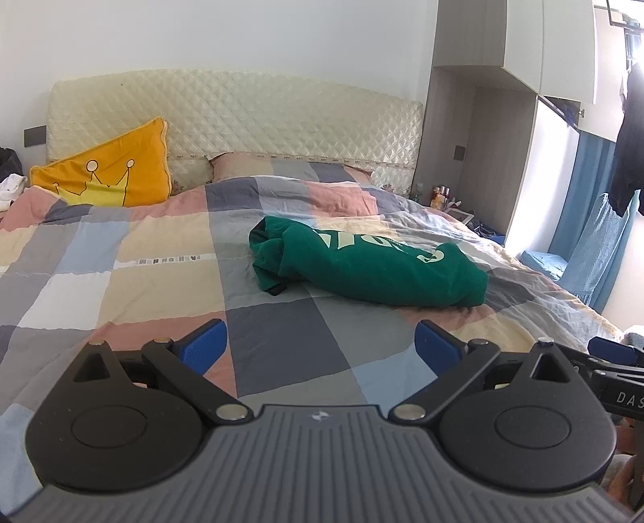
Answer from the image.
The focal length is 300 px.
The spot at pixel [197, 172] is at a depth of 112.0 cm.
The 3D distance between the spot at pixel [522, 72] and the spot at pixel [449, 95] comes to 49.8 cm.
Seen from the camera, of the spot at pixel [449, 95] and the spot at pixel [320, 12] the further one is the spot at pixel [449, 95].
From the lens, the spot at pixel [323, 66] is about 121.2 cm away.
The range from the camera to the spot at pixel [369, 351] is 45.2 cm.
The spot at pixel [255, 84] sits 108.9 cm from the camera.
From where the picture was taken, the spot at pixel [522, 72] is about 97.8 cm away.
